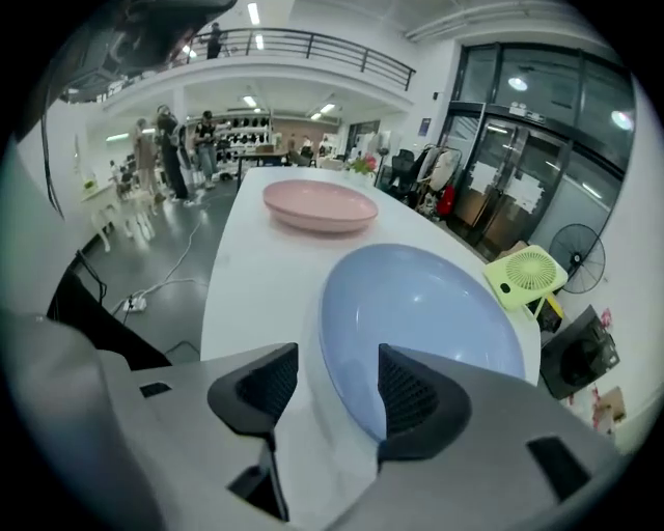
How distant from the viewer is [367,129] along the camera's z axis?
5.460m

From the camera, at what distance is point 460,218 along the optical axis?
3.018 meters

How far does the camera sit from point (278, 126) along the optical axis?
491.2cm

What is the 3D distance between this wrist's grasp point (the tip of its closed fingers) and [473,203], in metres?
4.180

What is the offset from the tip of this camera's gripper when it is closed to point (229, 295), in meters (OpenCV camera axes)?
(-0.138, -0.017, 0.084)

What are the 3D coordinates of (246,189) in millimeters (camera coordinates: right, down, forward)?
(-305, -269, 462)

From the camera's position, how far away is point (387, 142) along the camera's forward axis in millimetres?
3987

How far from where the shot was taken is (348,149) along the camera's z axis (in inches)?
242.15

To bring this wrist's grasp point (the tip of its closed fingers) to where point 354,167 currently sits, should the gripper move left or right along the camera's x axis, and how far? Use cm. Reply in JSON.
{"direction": "right", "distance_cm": 8.9}

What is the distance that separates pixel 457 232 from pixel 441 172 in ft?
4.662

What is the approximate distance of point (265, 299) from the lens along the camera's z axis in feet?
0.653

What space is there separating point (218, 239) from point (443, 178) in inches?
167.75

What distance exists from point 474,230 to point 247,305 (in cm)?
410.7

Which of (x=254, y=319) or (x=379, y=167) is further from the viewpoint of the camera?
(x=379, y=167)

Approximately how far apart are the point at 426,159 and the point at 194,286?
460.6 cm

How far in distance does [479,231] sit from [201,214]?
5192 mm

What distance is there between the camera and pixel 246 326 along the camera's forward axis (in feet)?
0.563

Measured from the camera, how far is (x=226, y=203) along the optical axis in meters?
2.325

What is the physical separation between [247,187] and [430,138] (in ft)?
15.482

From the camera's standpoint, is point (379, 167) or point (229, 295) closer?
point (229, 295)

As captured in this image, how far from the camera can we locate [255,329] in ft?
0.564

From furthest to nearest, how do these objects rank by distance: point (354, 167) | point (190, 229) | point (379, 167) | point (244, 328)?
1. point (379, 167)
2. point (190, 229)
3. point (354, 167)
4. point (244, 328)

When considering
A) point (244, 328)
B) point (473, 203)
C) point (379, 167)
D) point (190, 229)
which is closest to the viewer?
point (244, 328)

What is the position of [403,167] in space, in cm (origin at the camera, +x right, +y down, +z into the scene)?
(133.4, -201.8, 270.5)

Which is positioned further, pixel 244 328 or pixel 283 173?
pixel 283 173

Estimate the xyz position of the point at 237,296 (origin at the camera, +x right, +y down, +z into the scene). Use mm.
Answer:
(-134, 38, 192)
